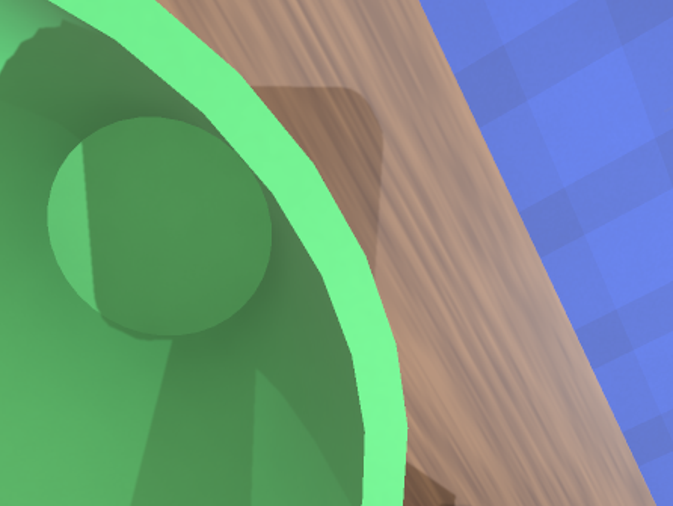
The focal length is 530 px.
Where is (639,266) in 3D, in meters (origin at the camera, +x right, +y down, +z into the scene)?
(0.067, 0.003, 0.121)

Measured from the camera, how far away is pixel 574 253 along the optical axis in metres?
0.119

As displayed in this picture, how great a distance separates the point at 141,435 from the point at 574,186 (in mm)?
98

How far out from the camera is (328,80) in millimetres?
107

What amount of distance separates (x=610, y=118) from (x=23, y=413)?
0.122 m

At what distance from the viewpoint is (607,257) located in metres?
0.120

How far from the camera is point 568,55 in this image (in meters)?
0.109

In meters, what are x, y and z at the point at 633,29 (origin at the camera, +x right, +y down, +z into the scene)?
(0.057, -0.043, 0.108)

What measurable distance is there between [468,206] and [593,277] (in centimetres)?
3.4

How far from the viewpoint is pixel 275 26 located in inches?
4.08

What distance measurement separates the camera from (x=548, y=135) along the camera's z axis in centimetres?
11.2

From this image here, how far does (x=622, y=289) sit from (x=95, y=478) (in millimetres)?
113

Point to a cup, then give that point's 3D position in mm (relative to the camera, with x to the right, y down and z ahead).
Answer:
(85,320), at (-52, 14, 107)

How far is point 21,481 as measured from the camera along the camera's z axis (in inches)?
2.87

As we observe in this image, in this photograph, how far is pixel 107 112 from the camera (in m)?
0.093
